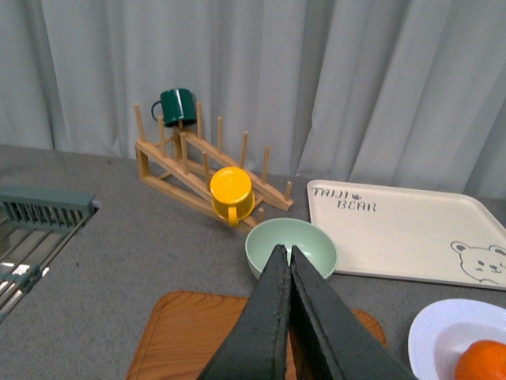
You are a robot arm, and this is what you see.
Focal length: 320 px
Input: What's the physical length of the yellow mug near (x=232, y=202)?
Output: Approx. 10 centimetres
